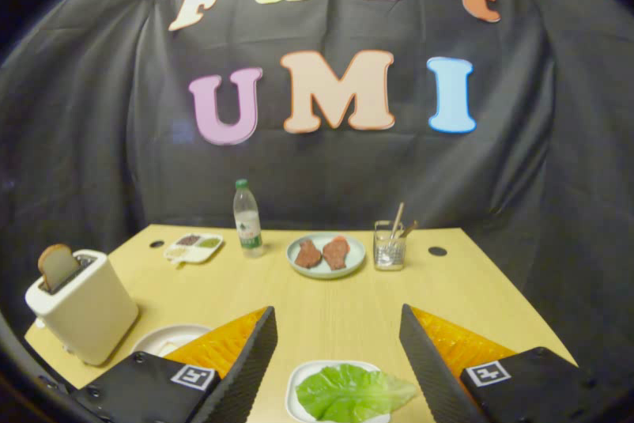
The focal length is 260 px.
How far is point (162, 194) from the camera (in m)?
0.882
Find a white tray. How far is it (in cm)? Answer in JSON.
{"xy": [311, 368], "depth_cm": 33.1}
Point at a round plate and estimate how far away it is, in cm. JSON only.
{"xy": [322, 270], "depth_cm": 61.3}
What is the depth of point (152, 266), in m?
0.579
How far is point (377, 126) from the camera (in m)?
0.806
